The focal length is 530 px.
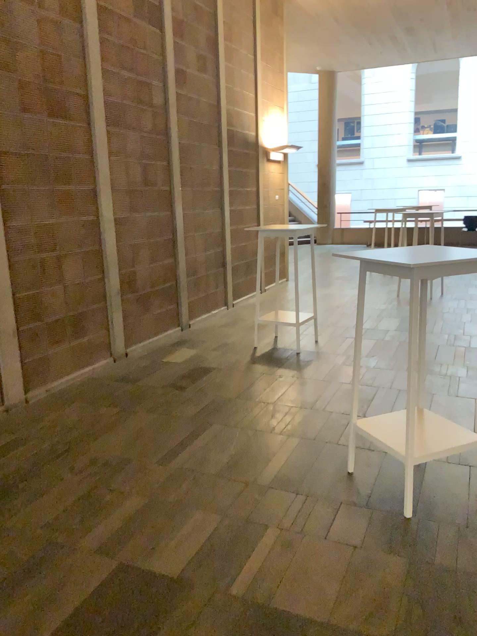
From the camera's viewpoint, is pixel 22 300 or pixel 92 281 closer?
pixel 22 300

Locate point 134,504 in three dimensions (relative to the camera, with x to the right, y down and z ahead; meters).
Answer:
(-0.52, 0.93, 2.61)

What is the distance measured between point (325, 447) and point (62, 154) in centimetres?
297

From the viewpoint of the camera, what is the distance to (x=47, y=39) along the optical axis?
3936 millimetres

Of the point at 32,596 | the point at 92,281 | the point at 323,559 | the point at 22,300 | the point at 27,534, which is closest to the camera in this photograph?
the point at 32,596

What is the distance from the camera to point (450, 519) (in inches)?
95.3

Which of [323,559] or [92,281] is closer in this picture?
[323,559]

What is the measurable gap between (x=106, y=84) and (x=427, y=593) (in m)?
4.49

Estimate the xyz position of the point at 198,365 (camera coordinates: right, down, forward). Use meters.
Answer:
(-0.36, 0.43, 4.66)

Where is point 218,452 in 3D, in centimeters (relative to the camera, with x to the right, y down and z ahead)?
(-12, 80, 312)

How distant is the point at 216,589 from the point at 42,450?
1.62 metres

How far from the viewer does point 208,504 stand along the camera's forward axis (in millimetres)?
2600

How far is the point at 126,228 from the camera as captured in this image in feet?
16.2

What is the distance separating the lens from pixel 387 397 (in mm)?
3773

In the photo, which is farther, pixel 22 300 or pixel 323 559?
pixel 22 300

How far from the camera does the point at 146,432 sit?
341cm

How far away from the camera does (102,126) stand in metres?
4.64

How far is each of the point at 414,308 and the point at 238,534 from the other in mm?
1268

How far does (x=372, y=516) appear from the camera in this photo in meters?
2.45

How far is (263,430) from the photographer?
134 inches

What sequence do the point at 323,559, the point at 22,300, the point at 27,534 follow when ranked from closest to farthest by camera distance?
the point at 323,559, the point at 27,534, the point at 22,300

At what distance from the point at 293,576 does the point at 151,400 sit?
2081 millimetres

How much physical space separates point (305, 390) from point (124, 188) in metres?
2.50
